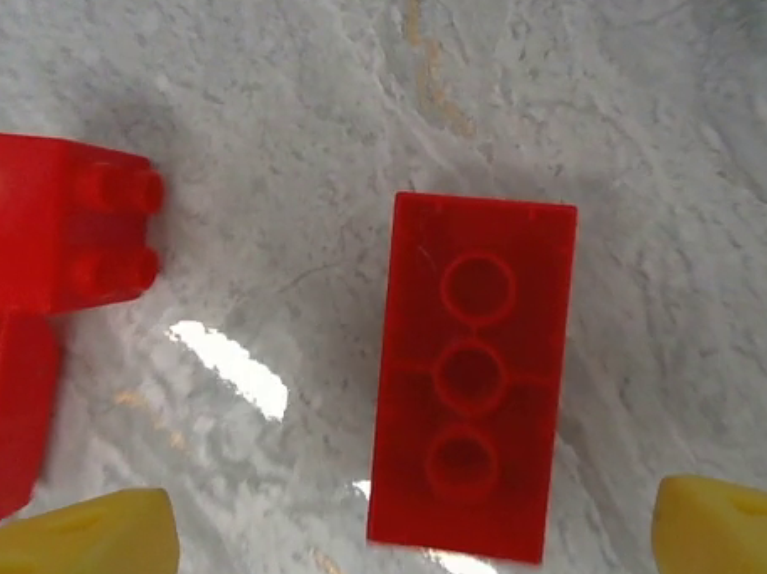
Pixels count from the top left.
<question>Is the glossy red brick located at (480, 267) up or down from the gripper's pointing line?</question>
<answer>up</answer>
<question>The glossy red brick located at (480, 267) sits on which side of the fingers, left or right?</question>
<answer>right</answer>
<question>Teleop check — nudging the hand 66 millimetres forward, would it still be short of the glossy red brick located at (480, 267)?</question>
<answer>no</answer>
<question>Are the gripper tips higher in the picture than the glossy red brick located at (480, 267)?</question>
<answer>no</answer>
